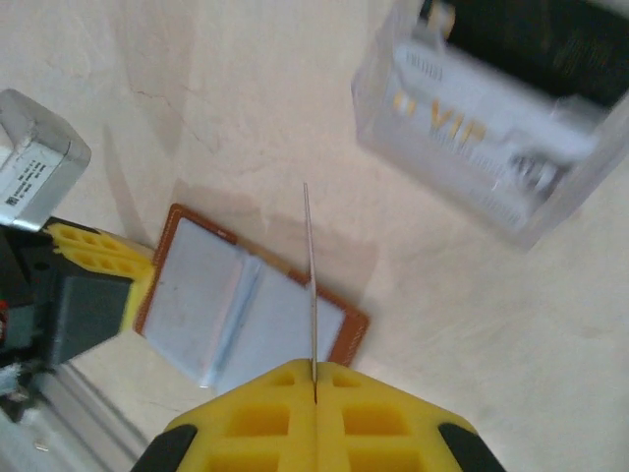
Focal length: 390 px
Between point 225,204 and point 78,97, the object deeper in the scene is point 78,97.
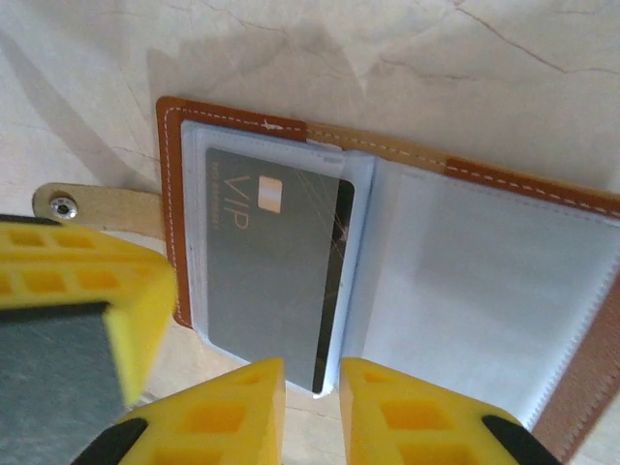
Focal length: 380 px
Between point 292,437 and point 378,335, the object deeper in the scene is point 292,437.
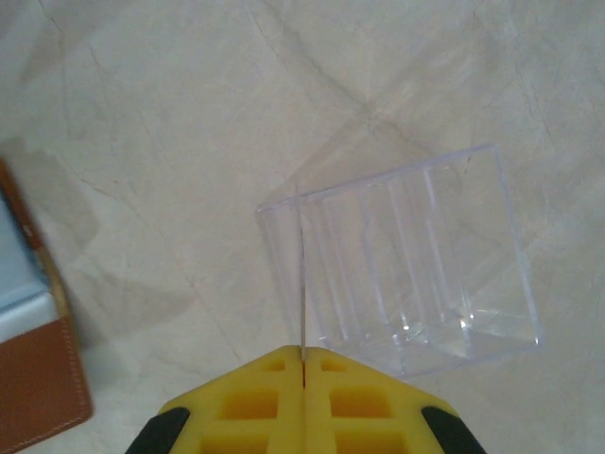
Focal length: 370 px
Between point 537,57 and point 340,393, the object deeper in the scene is point 537,57.
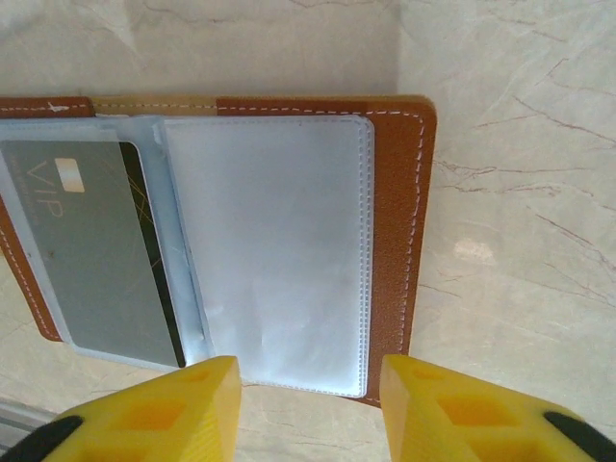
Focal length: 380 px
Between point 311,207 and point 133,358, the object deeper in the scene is point 133,358.
